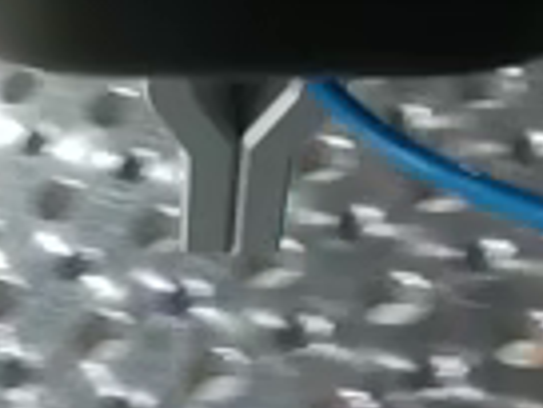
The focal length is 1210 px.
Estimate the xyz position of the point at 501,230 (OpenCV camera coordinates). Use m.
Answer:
(0.034, 0.004, 0.185)

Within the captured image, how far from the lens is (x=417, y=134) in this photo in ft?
0.646

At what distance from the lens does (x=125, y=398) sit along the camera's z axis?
0.182m

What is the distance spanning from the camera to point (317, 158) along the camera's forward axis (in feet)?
0.652

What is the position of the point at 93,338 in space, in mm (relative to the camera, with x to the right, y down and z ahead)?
(-28, 21, 189)

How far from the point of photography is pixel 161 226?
0.197 metres

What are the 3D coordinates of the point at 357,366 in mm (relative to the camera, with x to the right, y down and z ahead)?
(12, 23, 178)

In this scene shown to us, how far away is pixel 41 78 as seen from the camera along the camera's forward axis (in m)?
0.220

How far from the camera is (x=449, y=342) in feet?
0.583

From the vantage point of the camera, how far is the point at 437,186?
19.1 cm

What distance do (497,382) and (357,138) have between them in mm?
47

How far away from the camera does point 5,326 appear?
193 mm

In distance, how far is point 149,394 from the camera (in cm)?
18.2
